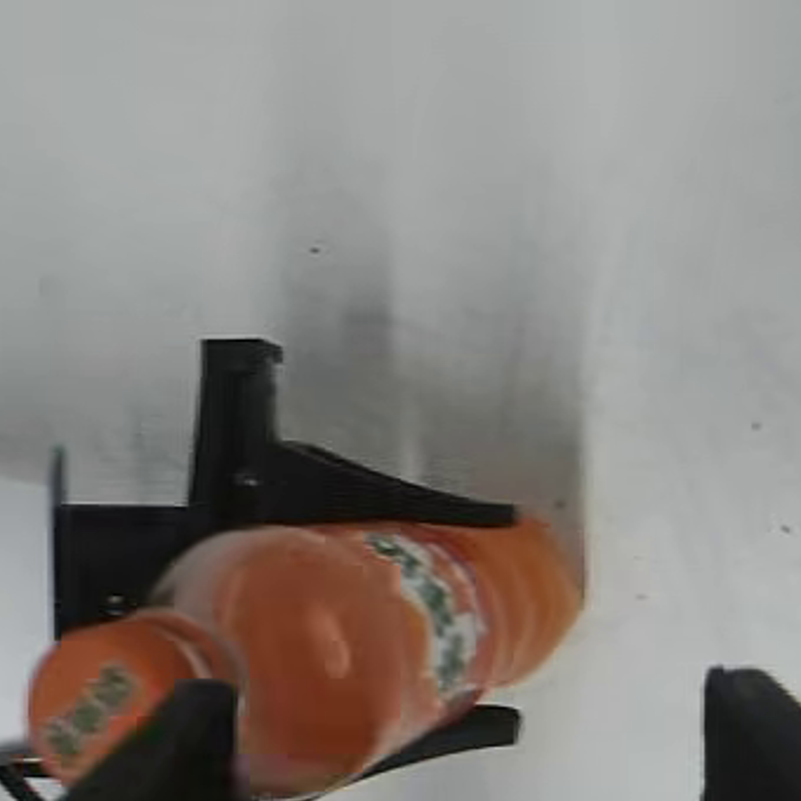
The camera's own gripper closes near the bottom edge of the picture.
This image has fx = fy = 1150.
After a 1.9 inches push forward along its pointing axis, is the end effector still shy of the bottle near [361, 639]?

yes

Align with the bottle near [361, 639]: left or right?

left

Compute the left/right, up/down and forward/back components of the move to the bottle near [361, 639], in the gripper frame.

left by 0.8 inches, down by 1.8 inches, forward by 4.2 inches

